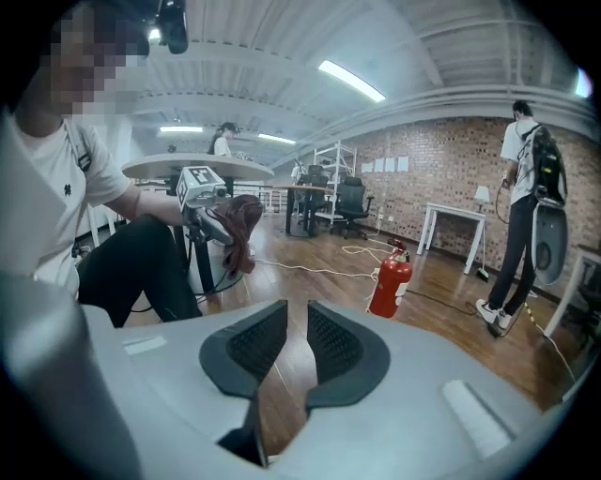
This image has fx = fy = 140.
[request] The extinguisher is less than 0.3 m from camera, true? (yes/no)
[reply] No
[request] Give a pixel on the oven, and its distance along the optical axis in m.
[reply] I don't see an oven.
